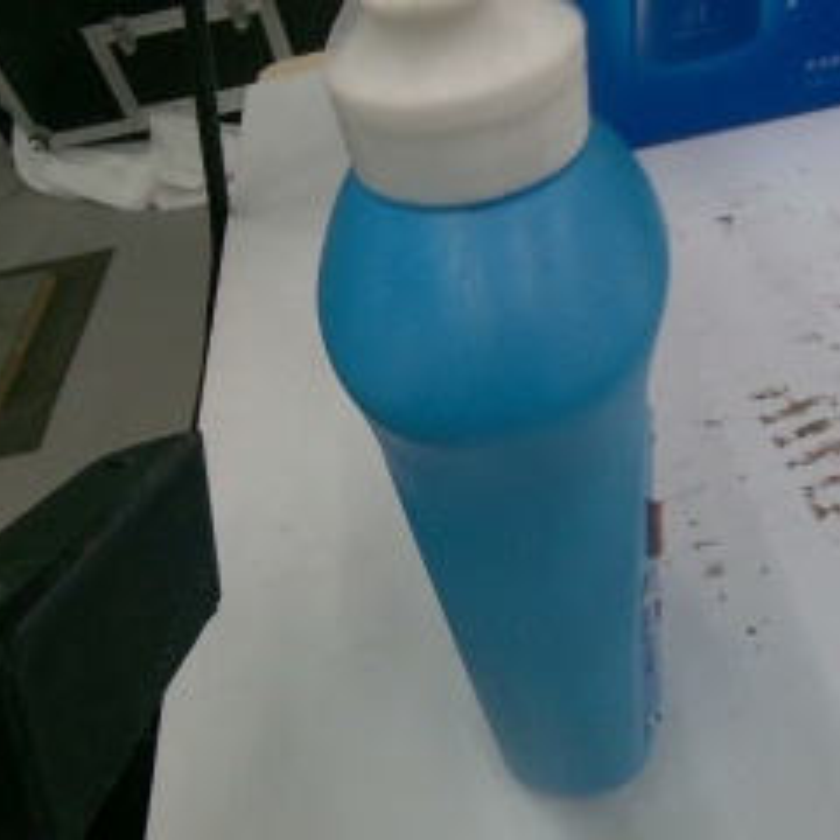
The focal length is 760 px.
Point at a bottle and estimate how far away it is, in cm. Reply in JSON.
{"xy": [519, 421], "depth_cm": 9.6}
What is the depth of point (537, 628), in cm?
13.2
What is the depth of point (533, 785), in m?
0.197
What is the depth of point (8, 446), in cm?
131.9
